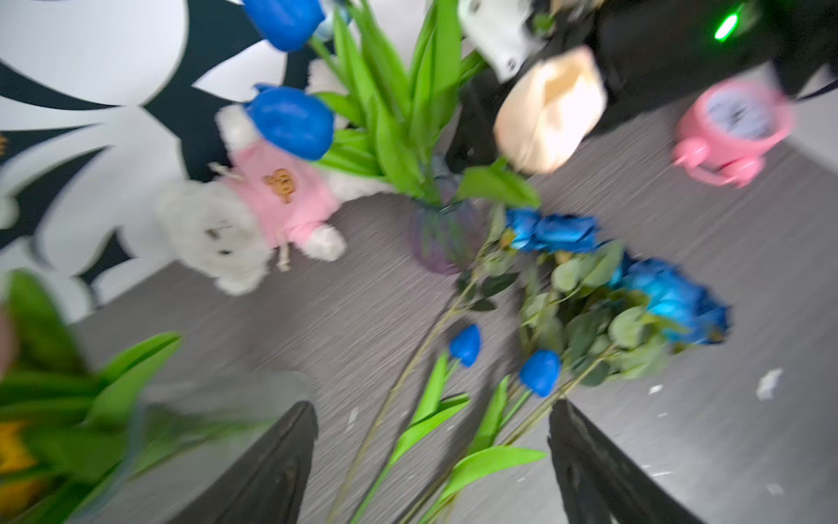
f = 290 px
Q: Quick one: lateral offset from the jaws to the blue tulip at (542, 368)?
A: 4.5 in to the right
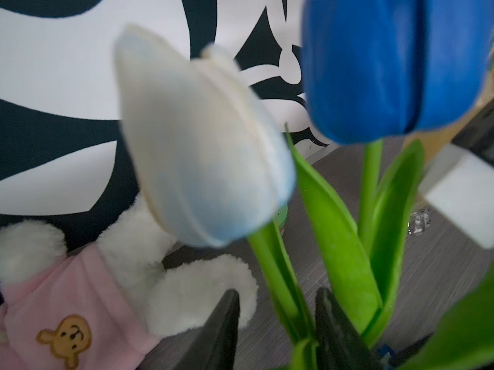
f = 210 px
Q: Quick one: lateral offset from the jaws to the plush toy?
A: 6.2 in to the left
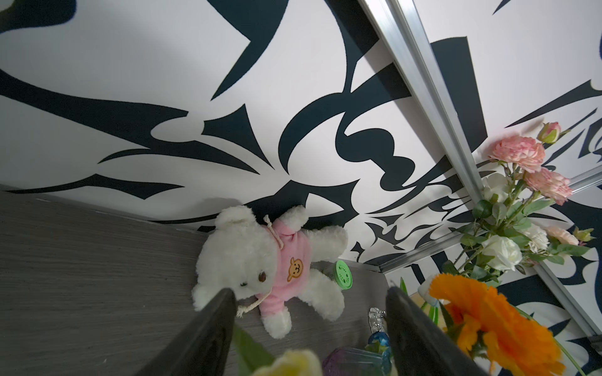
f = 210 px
Q: Quick one: lateral offset from the jaws to the teddy bear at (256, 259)?
A: 2.9 in to the left
